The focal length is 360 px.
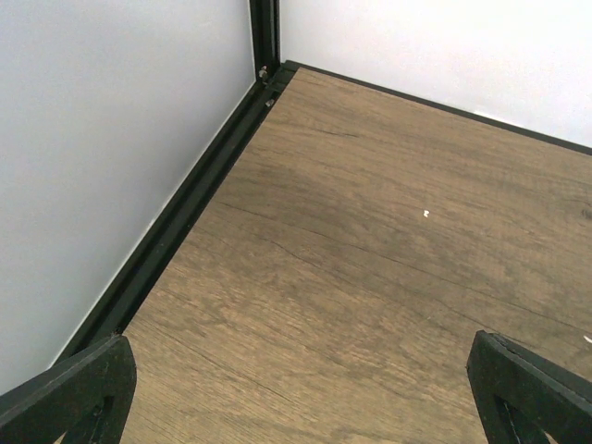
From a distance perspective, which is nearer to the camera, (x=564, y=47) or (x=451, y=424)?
(x=451, y=424)

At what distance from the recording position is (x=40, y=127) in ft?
0.83

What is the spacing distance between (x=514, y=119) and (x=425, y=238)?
0.24 metres

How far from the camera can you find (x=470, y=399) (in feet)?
0.95

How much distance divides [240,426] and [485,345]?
0.802 ft

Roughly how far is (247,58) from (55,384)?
0.51m

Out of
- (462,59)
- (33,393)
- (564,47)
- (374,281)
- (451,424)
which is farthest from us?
(462,59)

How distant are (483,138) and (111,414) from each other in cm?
46.9

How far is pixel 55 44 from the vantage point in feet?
0.80

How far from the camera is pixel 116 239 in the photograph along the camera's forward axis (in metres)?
0.36

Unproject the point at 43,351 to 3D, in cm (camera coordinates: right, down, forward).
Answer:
(-22.8, 11.2, 31.9)

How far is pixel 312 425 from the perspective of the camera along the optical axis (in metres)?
0.28

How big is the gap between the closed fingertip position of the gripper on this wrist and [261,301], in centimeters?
23.8

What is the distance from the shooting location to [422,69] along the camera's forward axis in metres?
0.47

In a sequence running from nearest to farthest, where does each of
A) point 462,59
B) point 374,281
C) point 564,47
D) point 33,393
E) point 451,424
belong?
1. point 33,393
2. point 451,424
3. point 374,281
4. point 564,47
5. point 462,59

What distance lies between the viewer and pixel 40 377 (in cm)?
6.9

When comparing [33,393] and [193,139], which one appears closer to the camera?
[33,393]

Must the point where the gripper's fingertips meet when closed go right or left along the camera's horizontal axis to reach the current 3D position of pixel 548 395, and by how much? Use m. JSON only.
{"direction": "right", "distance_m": 0.045}

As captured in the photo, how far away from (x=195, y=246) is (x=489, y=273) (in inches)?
11.28

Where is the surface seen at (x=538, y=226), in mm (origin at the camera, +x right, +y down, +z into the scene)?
(251, 1, 377)

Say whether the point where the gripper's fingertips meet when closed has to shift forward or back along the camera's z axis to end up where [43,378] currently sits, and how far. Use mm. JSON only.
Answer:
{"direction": "back", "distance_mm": 26}

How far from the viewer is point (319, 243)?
14.14 inches

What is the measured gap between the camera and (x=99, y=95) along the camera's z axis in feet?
0.96

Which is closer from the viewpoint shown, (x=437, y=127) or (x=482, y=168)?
(x=482, y=168)

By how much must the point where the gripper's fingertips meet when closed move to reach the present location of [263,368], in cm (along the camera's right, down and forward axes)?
(-3.1, 8.4, 20.3)

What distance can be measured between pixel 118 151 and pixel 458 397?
36.3 cm

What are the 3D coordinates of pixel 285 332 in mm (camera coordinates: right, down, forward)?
(-12, 93, 314)
